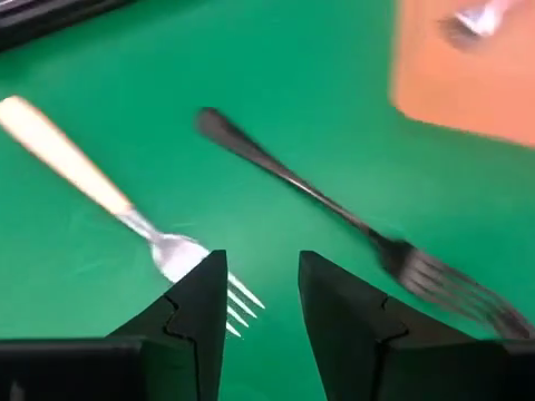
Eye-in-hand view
Question: Interpolating halfway from the black fork at <438, 283> toward the cream-handled fork at <177, 251>, is the new point to the left or right of where you started?
Answer: left

Question: Relative to the cream-handled fork at <177, 251>, is steering to the right a move away from or toward it?
Answer: away from

Question: Would a small move of the gripper to the camera's right take it farther from the black fork at <438, 283>?
Answer: no

Question: Moving the orange tray at <497, 89> which way, right or left, would make it more off-centre in the picture?
Answer: right

Question: If the picture stays fixed, which way must the frame move to put the orange tray at <497, 89> in the centre, right or left?
Answer: right

